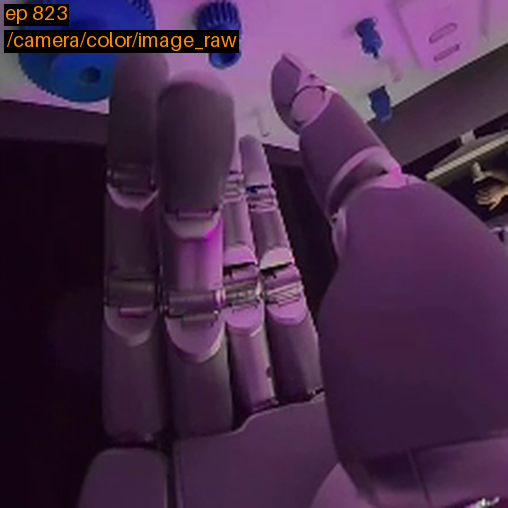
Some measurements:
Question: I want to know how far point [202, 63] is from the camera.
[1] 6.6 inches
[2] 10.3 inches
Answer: 1

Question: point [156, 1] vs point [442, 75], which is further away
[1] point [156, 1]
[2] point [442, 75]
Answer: 2

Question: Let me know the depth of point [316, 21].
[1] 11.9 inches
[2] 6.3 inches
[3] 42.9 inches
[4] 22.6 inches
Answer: 2

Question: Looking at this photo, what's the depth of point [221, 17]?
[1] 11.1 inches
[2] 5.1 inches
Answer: 2

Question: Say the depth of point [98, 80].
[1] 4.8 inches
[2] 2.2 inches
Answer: 1

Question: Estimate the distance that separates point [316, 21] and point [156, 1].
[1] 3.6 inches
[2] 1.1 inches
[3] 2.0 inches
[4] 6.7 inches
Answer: 1

